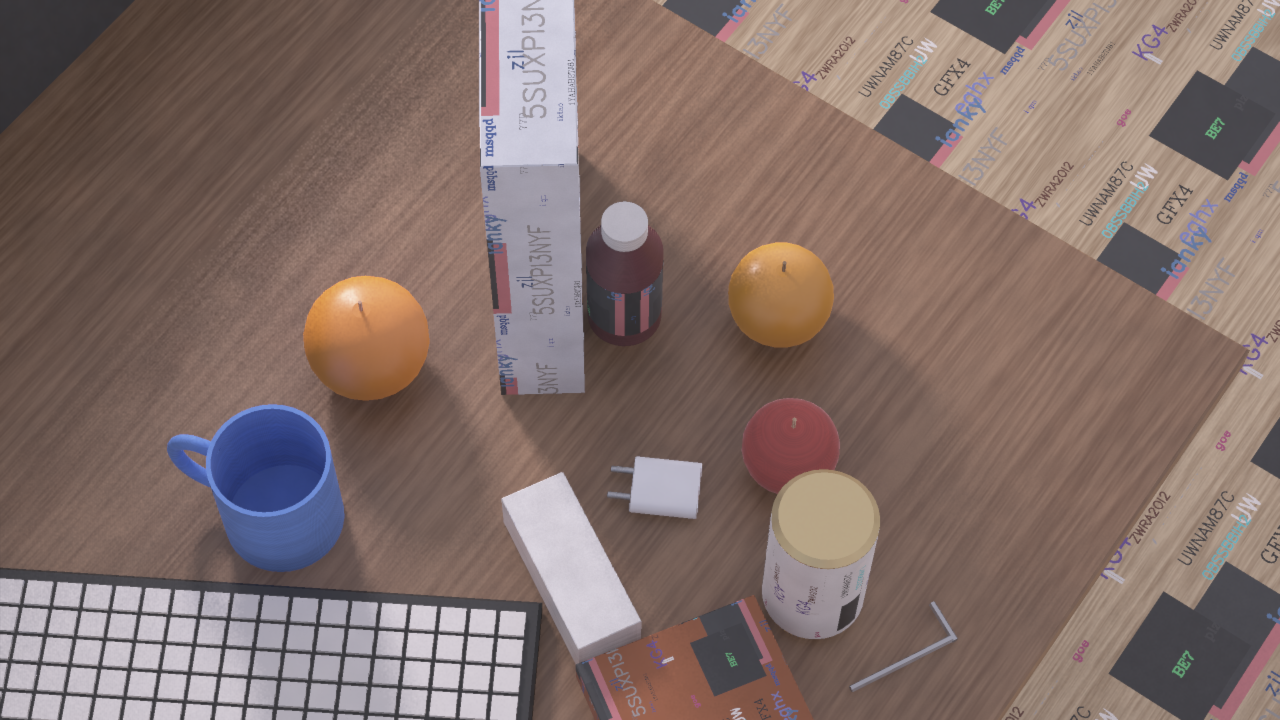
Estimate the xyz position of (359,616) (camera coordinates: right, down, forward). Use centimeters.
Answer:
(-17.9, 16.3, 157.7)

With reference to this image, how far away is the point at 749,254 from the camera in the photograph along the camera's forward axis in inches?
65.52

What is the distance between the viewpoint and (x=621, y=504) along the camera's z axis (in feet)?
5.359

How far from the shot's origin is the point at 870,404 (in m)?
1.670

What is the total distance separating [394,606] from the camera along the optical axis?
1580mm

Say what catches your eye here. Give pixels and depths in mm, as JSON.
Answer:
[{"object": "bottle", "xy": [624, 276], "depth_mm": 1612}, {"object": "block", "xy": [570, 568], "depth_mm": 1571}]

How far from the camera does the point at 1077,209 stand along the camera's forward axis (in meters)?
2.768

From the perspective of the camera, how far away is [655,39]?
1.811 m

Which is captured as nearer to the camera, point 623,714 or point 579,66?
point 623,714

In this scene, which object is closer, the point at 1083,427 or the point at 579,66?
the point at 1083,427

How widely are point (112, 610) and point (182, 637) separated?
2.00 inches

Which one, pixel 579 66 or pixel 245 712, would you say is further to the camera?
pixel 579 66

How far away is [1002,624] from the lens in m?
1.595

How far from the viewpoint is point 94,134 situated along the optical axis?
1.768 meters

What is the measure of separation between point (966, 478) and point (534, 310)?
31.3cm

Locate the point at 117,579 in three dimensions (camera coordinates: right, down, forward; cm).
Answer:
(-33.6, 14.1, 159.1)

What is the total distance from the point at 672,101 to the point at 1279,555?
3.562 feet

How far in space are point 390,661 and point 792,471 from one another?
0.930 feet
